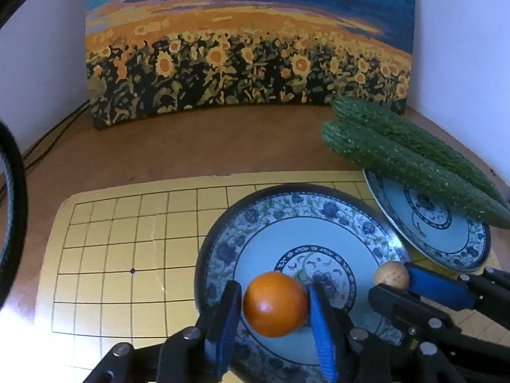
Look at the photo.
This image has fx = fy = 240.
> Seen from the camera, is the motion right or left when the hand shifts sideways from where the orange located at (x=274, y=299) is to where the sunflower painting is?
Left
> Nudge the sunflower painting a little leftward in the picture: are the orange located at (x=274, y=299) and the sunflower painting then further apart or closer together?
Further apart
> Would the camera flash's light be stronger by the time it reached the orange located at (x=274, y=299) than at the sunflower painting?
Yes
> If a sonar at the camera pinged, whose echo would come back first, the orange located at (x=274, y=299) or the sunflower painting?
The orange
